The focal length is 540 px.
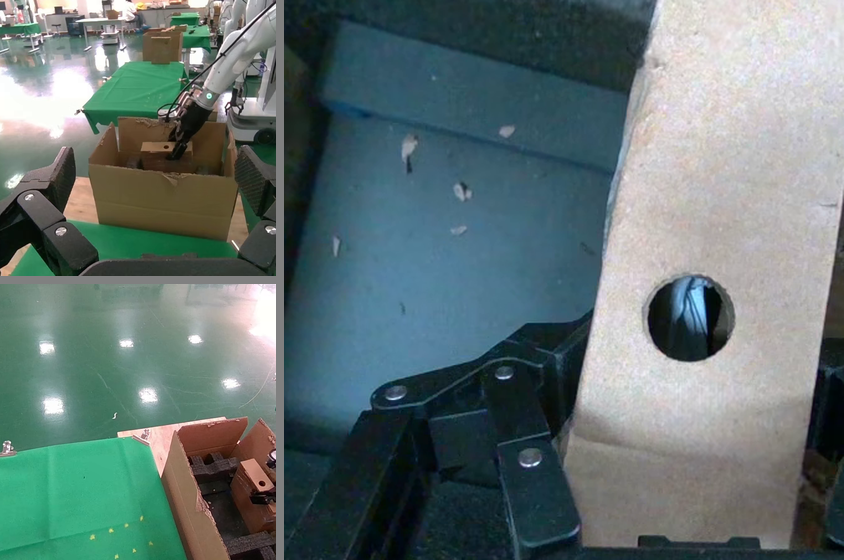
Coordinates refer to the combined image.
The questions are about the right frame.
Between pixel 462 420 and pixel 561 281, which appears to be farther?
pixel 561 281

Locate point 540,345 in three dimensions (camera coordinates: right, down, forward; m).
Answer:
(-0.005, 0.015, 0.125)

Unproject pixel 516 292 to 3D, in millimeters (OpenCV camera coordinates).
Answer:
(-24, 7, 294)

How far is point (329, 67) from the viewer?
0.280m

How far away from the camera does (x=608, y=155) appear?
0.277 m

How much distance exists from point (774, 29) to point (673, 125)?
0.032 metres

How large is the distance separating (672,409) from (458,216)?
0.668ft

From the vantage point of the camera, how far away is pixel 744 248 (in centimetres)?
11.4

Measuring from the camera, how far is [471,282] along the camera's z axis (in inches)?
11.58

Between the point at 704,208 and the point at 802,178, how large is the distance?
2.3 centimetres

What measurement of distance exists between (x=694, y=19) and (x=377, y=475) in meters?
0.112

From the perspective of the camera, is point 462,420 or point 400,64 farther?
point 400,64

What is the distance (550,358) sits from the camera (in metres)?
0.119

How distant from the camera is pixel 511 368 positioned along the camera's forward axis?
11.6 centimetres

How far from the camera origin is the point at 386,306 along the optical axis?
296 millimetres

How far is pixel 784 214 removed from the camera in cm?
11.3

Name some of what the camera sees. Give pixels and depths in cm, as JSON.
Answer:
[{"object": "box", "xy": [729, 236], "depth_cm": 11.4}]

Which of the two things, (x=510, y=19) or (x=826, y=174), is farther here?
(x=510, y=19)
